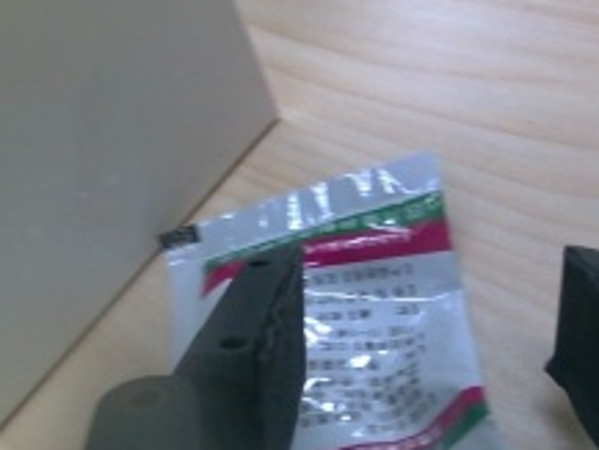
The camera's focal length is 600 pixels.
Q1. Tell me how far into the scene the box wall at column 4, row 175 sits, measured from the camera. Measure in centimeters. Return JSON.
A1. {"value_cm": 12}

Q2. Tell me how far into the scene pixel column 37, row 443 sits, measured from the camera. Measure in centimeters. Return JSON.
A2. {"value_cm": 14}

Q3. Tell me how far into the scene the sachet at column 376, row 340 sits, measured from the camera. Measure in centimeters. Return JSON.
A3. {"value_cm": 12}

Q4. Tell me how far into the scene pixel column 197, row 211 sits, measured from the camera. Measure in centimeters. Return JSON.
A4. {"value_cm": 17}

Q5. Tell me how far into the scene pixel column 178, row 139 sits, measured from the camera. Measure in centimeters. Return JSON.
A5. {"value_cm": 15}

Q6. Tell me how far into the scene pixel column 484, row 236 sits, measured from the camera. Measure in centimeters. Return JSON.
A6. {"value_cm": 14}

